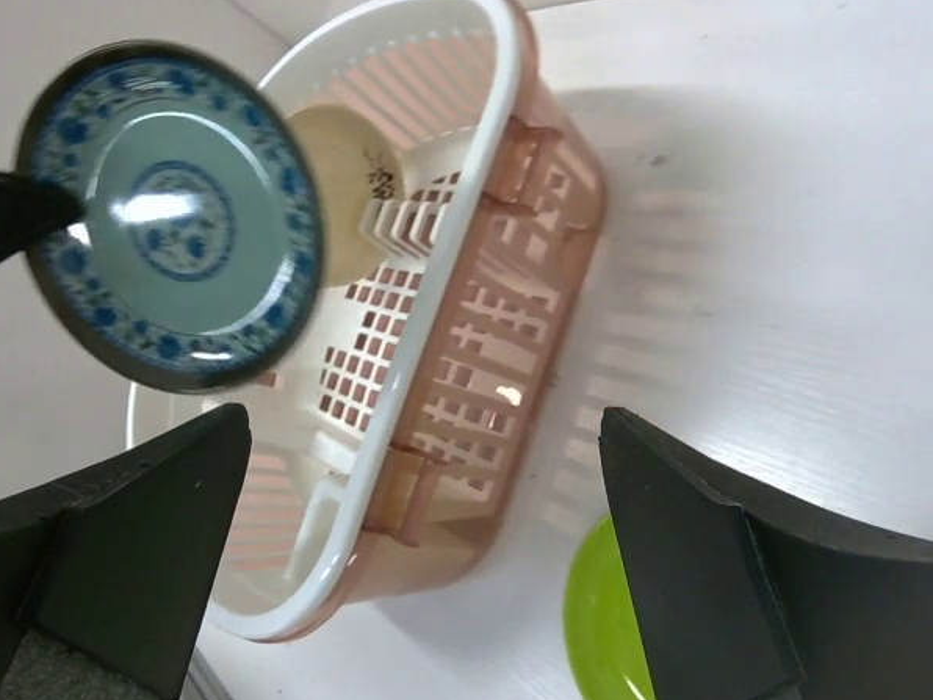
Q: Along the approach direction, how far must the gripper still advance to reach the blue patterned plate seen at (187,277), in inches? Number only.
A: 4.8
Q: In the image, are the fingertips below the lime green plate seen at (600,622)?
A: no
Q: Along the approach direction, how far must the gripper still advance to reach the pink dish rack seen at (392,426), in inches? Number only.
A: 3.1
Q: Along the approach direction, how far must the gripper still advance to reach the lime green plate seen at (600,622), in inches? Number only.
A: 0.9
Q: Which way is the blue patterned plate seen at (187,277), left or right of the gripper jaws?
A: left
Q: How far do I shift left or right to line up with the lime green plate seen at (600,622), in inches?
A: 3.8 to the right
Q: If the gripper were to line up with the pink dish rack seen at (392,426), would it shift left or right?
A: left
